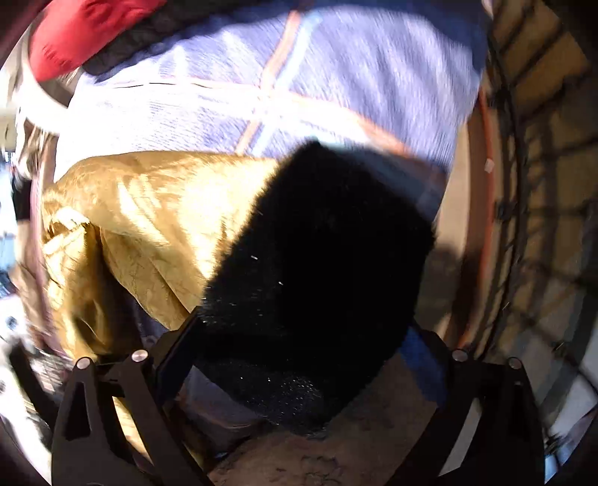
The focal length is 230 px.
The distance between the lens and the spot at pixel 303,118 is 11.1 centimetres.
The estimated distance from the spot at pixel 244,96 to the spot at pixel 372,223 is 10.2 centimetres.
Between the spot at pixel 459,393 and the spot at pixel 410,64, the more distant from the lens is the spot at pixel 410,64.
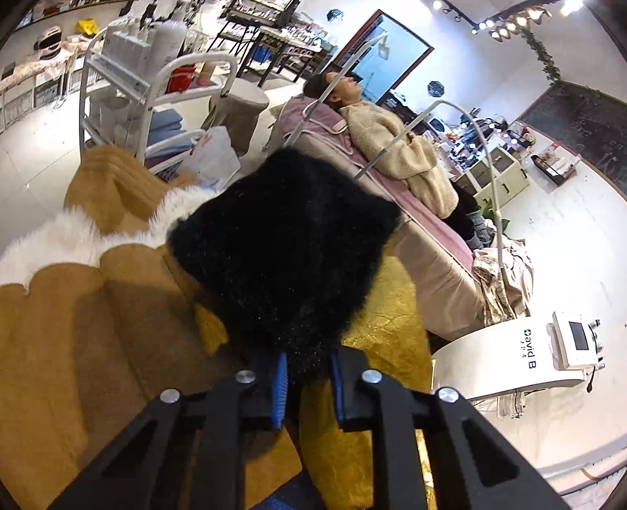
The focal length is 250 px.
The distance between the lens and the spot at pixel 225,295 is 9.2 centimetres.
The estimated distance from the spot at pixel 503,128 to the spot at pixel 304,139 is 315.7 centimetres.
Between the spot at pixel 449,294 and the spot at pixel 503,128, the more distant from the lens is the spot at pixel 503,128.
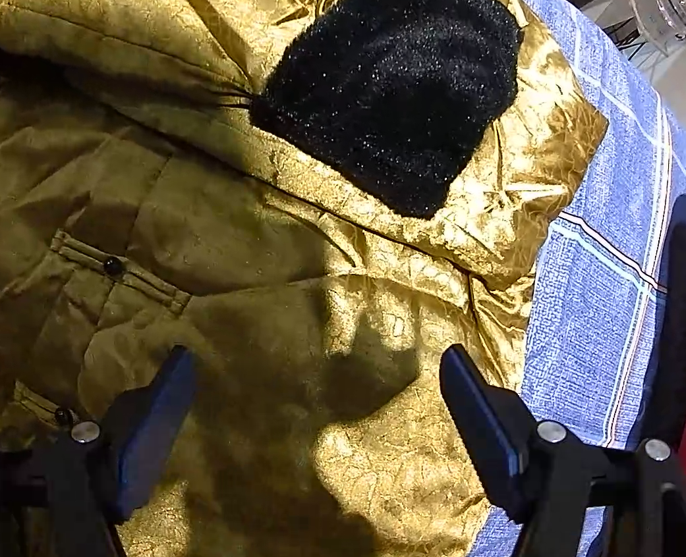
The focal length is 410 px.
The distance between the lens and the spot at pixel 391,118 is 19.3 centimetres.
The estimated distance from the spot at pixel 482,260 to the spot at pixel 381,385 is 9.1 centimetres.
Between the spot at pixel 518,475 and the spot at pixel 416,363, the more distant from the lens is the spot at pixel 416,363.
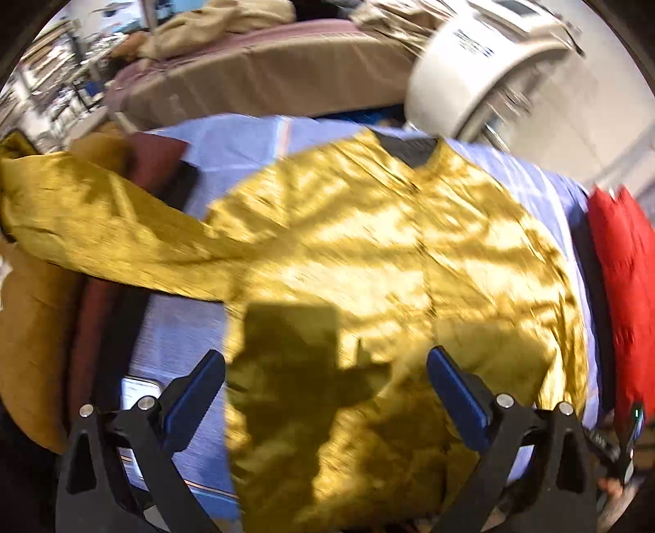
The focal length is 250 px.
The distance between the lens and the spot at pixel 350,385 is 26.2 centimetres.
The estimated distance from the spot at pixel 166,118 to the spot at pixel 492,193 is 110.2 centimetres.
Between the spot at pixel 166,118 and the spot at pixel 492,193, the more distant from the lens is the spot at pixel 166,118.
